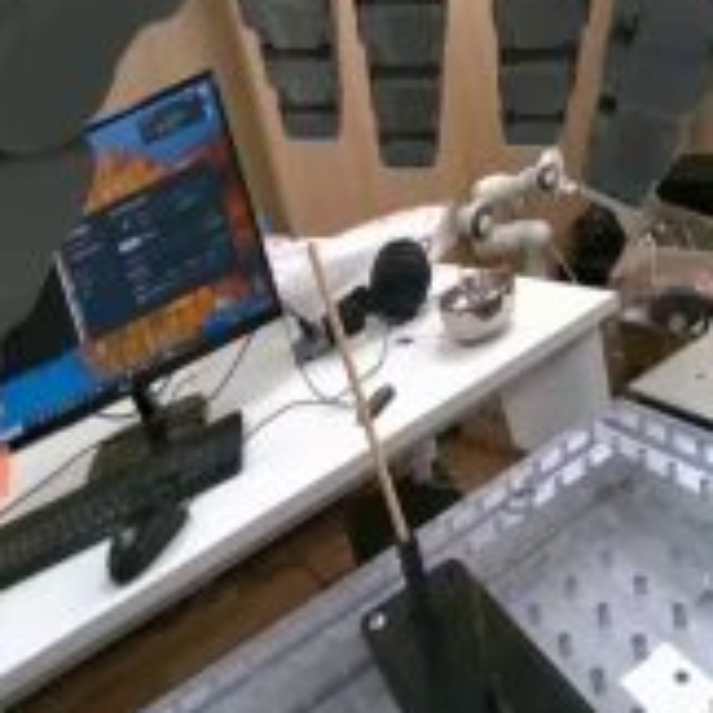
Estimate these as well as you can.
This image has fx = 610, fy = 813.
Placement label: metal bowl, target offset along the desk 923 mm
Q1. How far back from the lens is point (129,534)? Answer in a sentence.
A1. From where the picture was taken, point (129,534) is about 69 centimetres away.

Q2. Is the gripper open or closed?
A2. It cannot be determined with certainty, as no pair of gripper fingers is clearly visible in the photo.

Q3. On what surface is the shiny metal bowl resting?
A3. The metal bowl is resting on a white desk.

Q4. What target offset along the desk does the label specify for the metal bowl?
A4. 923 mm

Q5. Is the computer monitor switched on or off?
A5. The computer monitor is switched on.

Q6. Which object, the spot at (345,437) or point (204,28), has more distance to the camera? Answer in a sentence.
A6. Given the spot at (345,437) and point (204,28), the farther one from the lens is point (204,28).

